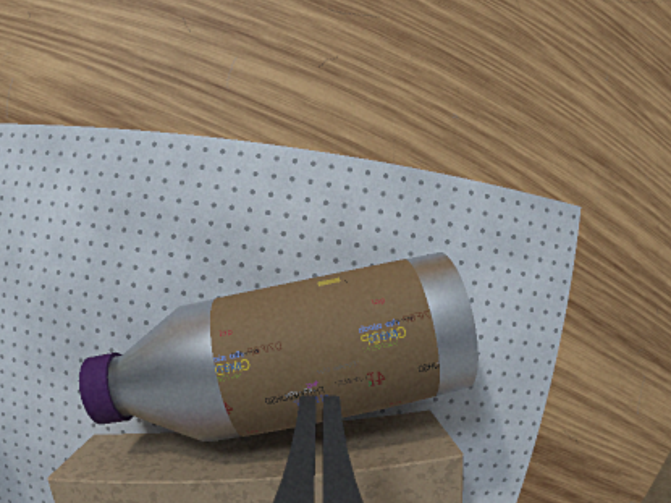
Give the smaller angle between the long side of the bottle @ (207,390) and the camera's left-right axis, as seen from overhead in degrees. 12 degrees
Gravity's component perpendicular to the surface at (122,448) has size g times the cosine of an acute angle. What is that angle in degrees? 90 degrees
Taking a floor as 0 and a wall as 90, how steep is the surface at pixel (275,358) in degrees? 13 degrees
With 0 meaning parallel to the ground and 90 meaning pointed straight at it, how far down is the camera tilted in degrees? 86 degrees
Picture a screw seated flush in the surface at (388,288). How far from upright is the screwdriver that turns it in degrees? 47 degrees
